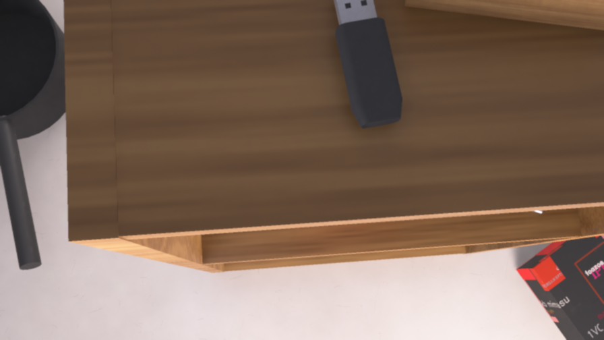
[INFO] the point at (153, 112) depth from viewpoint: 21.6 centimetres
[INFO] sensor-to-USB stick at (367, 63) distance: 21.3 centimetres
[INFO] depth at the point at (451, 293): 83.5 centimetres
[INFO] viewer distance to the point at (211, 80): 21.9 centimetres
